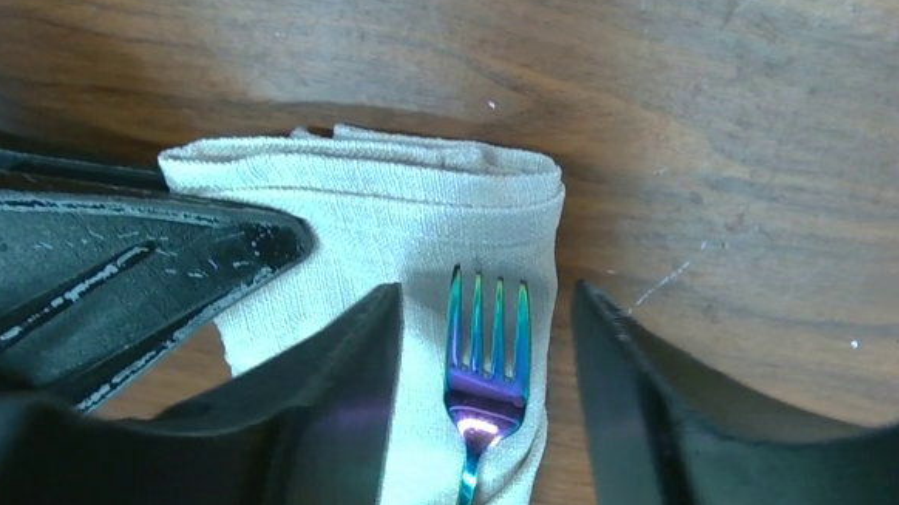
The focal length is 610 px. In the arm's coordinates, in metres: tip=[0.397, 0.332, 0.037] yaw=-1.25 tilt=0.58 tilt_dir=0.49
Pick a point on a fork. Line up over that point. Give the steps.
Fork: pixel (484, 393)
Where the gripper would land: (487, 291)
Error right in the picture ≈ 0.000 m
Error up in the picture ≈ -0.026 m
Picture right, in the arm's axes = (cos(yaw), sin(yaw)) = (cos(-1.25), sin(-1.25)) = (0.315, -0.949)
Picture up, in the arm's axes = (-sin(yaw), cos(yaw)) = (0.949, 0.315)
Move = error right × picture right + error up × picture up = 0.000 × (0.315, -0.949) + (-0.026) × (0.949, 0.315) = (-0.025, -0.008) m
Goal = tip + move = (0.397, 0.332) + (-0.025, -0.008) = (0.372, 0.324) m
Distance to move = √((-0.025)² + (-0.008)²) = 0.026 m
Lined up before moving (within 0.02 m)? 0.026 ≥ 0.02, so no
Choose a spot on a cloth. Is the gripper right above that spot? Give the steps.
Cloth: pixel (397, 207)
Where the gripper would land: (487, 291)
Error right in the picture ≈ -0.021 m
Error up in the picture ≈ 0.022 m
Picture right, in the arm's axes = (cos(yaw), sin(yaw)) = (cos(-1.25), sin(-1.25)) = (0.315, -0.949)
Picture up, in the arm's axes = (-sin(yaw), cos(yaw)) = (0.949, 0.315)
Move = error right × picture right + error up × picture up = -0.021 × (0.315, -0.949) + 0.022 × (0.949, 0.315) = (0.014, 0.027) m
Goal = tip + move = (0.397, 0.332) + (0.014, 0.027) = (0.411, 0.359) m
Distance to move = √(0.014² + 0.027²) = 0.030 m
Lined up (within 0.02 m)? 0.030 ≥ 0.02, so no
